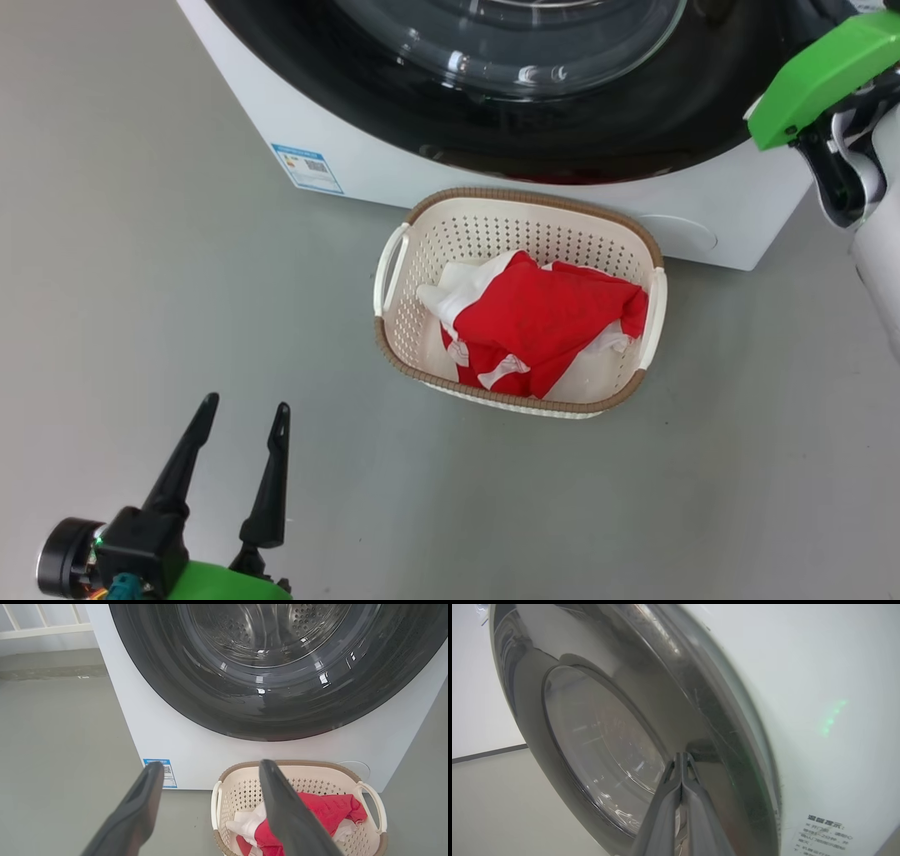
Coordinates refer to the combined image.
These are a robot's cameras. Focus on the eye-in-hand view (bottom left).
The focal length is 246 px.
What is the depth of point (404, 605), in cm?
32.4
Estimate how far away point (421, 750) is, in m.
0.77
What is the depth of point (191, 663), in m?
0.43
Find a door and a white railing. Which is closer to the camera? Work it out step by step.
Door: at (241, 714), depth ≈ 46.2 cm
White railing: at (14, 633), depth ≈ 131.9 cm
Depths: 46.2 < 131.9
Closer to the camera: door
